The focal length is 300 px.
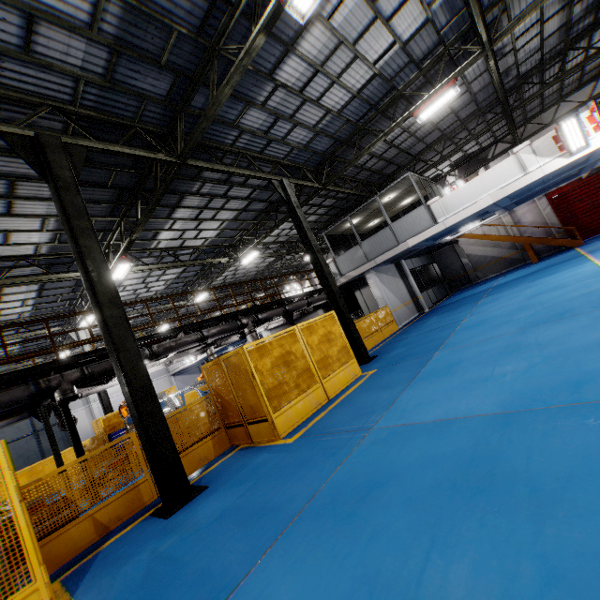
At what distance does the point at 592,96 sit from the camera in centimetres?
1886

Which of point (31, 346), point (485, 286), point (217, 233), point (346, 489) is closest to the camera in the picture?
point (346, 489)

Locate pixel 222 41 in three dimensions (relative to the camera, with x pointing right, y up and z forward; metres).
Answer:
(-1.83, 6.13, 7.12)

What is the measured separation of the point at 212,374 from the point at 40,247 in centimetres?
949

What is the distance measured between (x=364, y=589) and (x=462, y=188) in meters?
15.4

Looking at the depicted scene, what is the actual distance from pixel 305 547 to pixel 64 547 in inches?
201

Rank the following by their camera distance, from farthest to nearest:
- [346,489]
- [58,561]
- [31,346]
[31,346], [58,561], [346,489]

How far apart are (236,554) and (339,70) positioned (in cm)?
1221

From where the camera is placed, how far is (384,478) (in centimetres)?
354

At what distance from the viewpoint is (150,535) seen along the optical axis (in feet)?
15.7

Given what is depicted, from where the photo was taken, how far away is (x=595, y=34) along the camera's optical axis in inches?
554

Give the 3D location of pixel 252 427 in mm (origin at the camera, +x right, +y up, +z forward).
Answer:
(-1139, -3057, 7219)

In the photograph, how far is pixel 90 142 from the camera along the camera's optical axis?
7.18 meters

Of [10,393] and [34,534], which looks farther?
[10,393]

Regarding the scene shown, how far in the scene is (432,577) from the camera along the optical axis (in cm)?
213

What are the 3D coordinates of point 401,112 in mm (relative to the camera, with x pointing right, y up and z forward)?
(4575, 8412, 13492)

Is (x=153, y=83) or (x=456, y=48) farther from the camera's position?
(x=456, y=48)

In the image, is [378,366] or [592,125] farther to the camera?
[592,125]

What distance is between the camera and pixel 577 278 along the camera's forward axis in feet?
31.6

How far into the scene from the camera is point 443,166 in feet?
74.6

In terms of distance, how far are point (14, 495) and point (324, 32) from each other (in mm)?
11528

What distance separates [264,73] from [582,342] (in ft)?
32.0

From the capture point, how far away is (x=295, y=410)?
24.0ft
